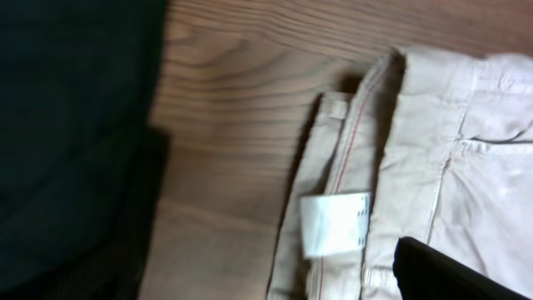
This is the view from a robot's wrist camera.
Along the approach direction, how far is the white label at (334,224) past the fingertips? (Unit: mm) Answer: about 65 millimetres
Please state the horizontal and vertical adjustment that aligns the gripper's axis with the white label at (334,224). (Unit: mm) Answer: 44 millimetres right; 47 millimetres down
